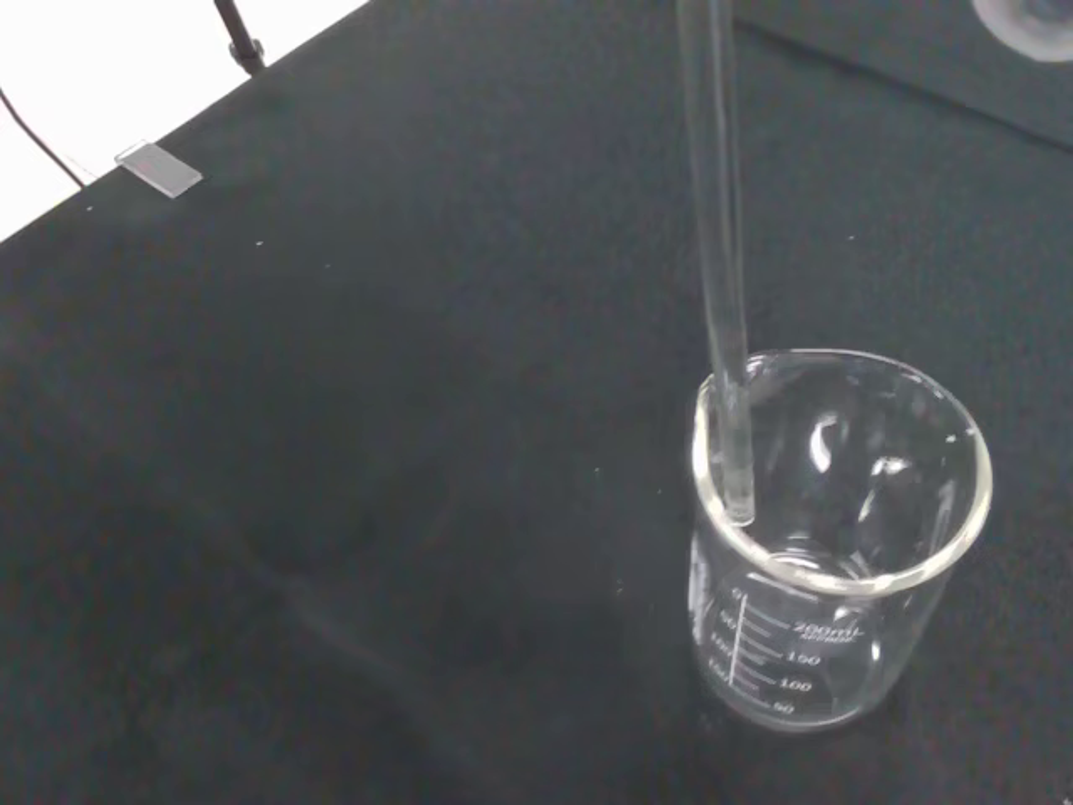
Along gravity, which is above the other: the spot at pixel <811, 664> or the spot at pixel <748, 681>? The spot at pixel <811, 664>
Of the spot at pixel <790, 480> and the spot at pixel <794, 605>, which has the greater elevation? The spot at pixel <794, 605>
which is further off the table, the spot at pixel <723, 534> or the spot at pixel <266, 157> The spot at pixel <723, 534>
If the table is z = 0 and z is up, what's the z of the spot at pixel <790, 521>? 3.7 centimetres
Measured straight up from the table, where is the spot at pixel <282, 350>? 0.0 centimetres
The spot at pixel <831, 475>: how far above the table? 5.9 centimetres
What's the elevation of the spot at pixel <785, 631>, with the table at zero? 6.5 centimetres
